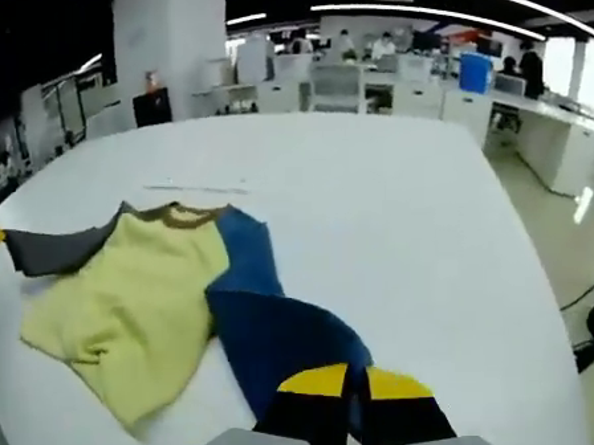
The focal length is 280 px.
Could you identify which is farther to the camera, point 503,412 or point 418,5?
point 418,5

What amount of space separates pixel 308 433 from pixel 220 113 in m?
3.225

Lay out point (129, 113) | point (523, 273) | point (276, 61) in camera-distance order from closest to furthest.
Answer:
point (523, 273) < point (276, 61) < point (129, 113)

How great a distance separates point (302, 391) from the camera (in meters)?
0.083

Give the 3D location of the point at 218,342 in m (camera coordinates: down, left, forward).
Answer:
(0.112, 0.079, 0.244)

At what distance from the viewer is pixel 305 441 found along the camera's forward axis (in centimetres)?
5.5

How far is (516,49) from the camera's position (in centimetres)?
373.6

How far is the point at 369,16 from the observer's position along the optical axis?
492.5cm

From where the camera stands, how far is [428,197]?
0.414 m

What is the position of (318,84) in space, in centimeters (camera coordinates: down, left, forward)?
(-114.2, -14.0, 211.6)

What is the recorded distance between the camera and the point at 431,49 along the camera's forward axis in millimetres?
4421

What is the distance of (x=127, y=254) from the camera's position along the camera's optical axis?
0.369 meters

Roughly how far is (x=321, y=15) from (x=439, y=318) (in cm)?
693.6

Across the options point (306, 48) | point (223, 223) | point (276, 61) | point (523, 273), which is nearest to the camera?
point (523, 273)

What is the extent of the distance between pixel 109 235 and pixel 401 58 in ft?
7.240

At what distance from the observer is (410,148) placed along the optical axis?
0.600 meters

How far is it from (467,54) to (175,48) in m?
2.769

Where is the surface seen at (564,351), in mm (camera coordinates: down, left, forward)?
(127, -253, 157)

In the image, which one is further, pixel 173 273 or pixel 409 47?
pixel 409 47

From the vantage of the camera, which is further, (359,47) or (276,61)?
(359,47)

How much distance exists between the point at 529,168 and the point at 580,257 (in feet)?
4.987

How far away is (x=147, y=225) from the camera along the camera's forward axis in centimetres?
39.8

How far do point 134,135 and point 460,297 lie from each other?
1.386m
